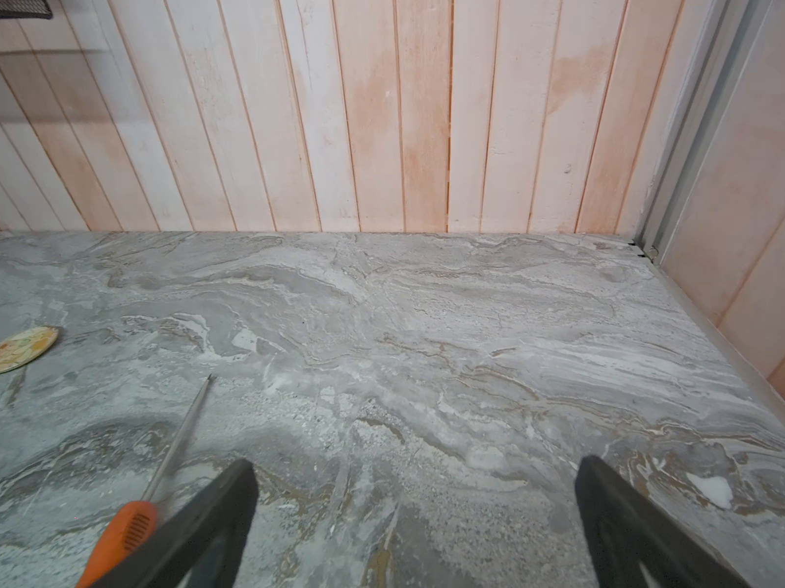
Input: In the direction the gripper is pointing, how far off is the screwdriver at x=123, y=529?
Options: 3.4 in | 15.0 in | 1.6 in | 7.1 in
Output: 1.6 in
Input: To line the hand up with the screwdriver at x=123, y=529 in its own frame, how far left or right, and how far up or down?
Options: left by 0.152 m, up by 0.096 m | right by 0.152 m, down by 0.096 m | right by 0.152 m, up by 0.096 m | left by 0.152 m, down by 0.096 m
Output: left by 0.152 m, down by 0.096 m
